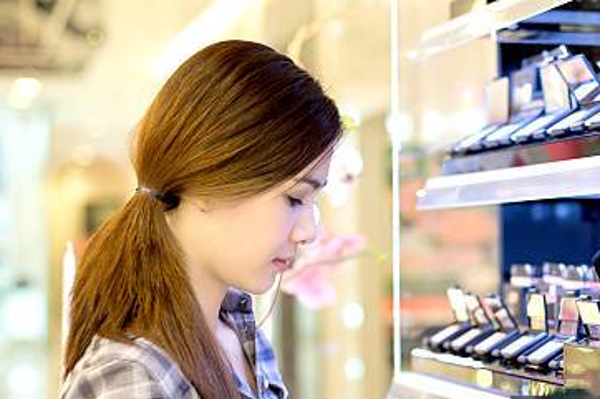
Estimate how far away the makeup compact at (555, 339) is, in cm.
223.9
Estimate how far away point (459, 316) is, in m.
2.544
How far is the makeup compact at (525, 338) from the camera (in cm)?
232.1
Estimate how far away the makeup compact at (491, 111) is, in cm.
250.5
